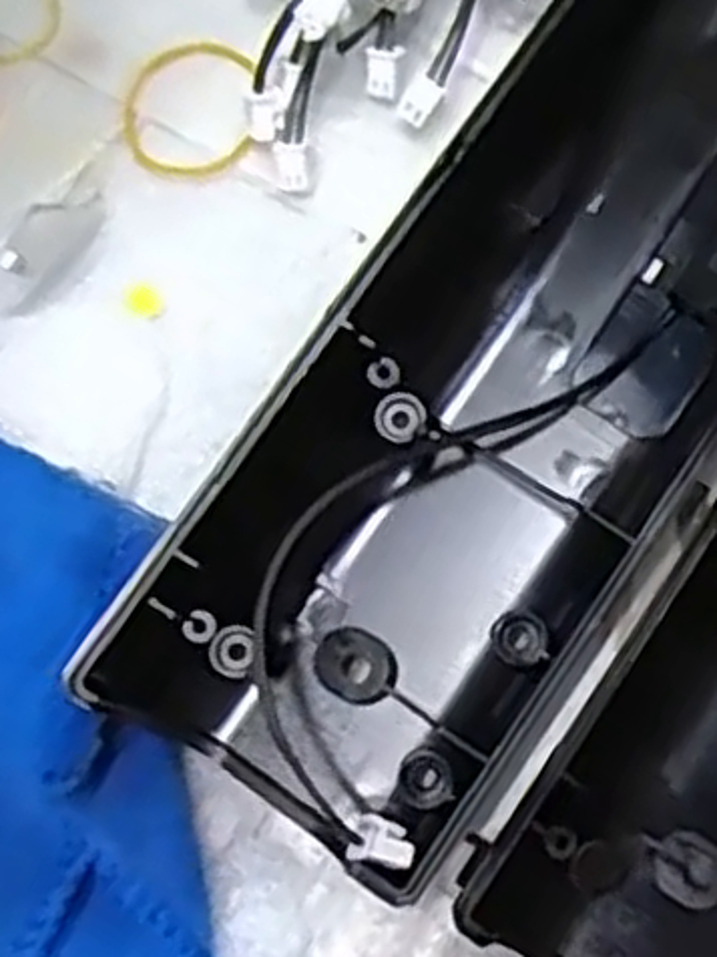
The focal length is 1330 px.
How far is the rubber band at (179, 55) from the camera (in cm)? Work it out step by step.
Opposite edges: (187, 42), (187, 179)
True size ~ 2.8 cm
Apparent size = 179 - 42 = 137 px
Distance from the camera = focal length * true size / apparent size = 1330 * 2.8 / 137 = 27.2 cm
